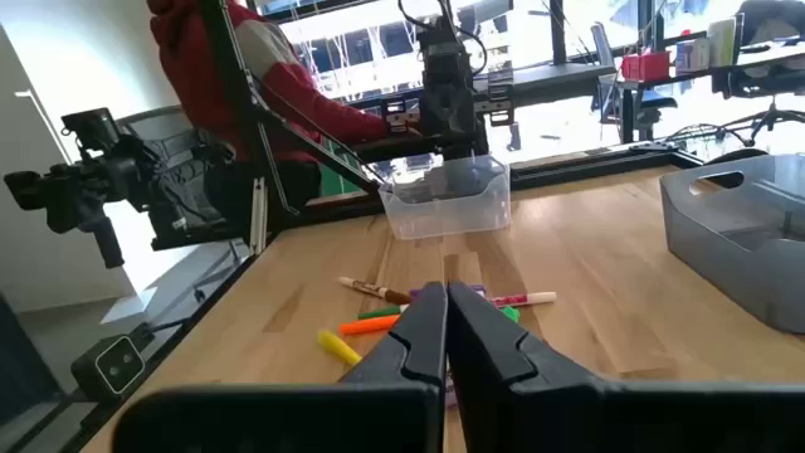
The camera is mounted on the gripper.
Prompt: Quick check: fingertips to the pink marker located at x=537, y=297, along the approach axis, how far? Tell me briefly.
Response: Looks like 26.7 cm.

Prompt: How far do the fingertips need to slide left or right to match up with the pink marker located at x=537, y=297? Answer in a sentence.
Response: My estimate is 11.8 cm to the right.

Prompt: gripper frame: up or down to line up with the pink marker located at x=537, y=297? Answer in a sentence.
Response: Move down.

